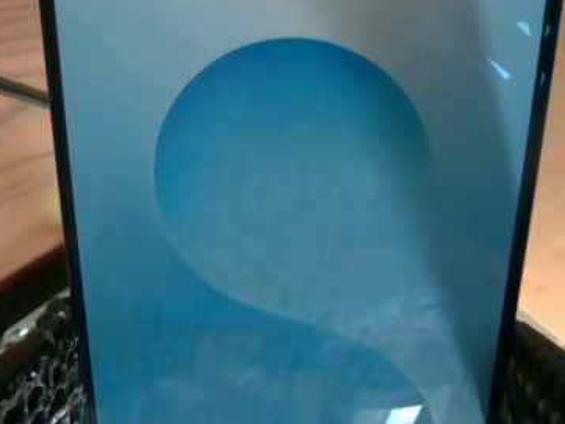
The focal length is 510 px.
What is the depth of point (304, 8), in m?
0.075
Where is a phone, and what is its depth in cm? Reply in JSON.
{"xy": [299, 28], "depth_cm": 7.5}
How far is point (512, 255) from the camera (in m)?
0.084
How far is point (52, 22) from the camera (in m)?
0.074
